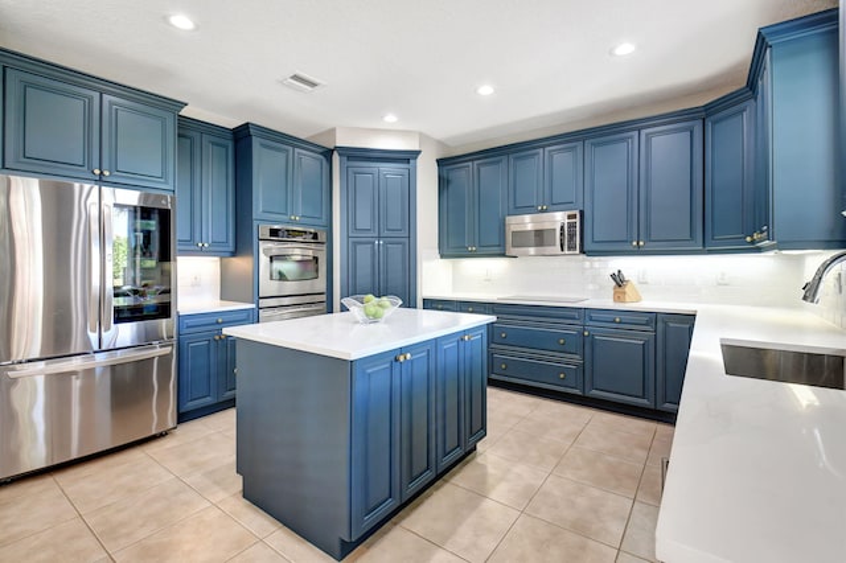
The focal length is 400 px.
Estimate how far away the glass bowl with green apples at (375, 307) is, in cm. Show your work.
Opposite edges: (341, 303), (402, 303)
True size ≈ 35.6 cm
Size in the image = 402 − 341 = 61 px
Depth = focal length × true size ÷ size in the image = 400 × 35.6 ÷ 61 = 233.4 cm
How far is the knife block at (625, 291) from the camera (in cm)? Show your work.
Opposite edges: (612, 298), (641, 298)
True size ≈ 26.3 cm
Size in the image = 641 − 612 = 29 px
Depth = focal length × true size ÷ size in the image = 400 × 26.3 ÷ 29 = 362.8 cm
